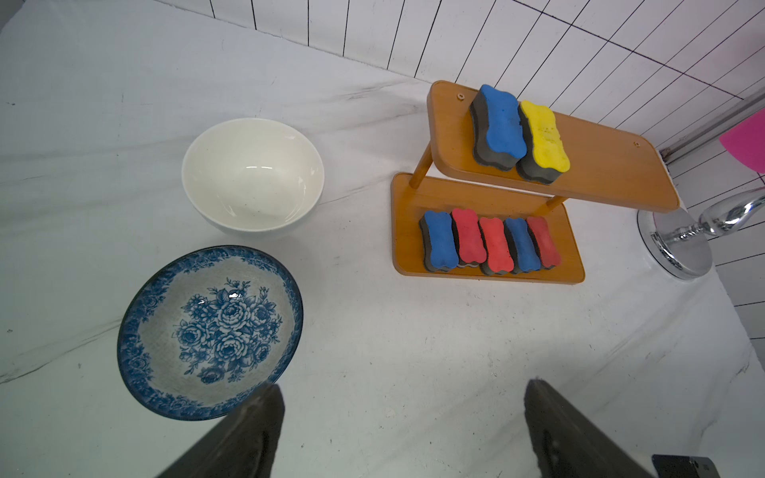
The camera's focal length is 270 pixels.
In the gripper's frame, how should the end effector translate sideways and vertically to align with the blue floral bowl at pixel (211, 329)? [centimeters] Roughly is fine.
16 cm left, 8 cm down
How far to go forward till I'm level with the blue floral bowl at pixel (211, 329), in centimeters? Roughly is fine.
12 cm
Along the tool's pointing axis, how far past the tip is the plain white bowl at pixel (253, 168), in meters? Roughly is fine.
0.24 m
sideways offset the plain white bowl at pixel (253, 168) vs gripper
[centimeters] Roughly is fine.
16 cm left
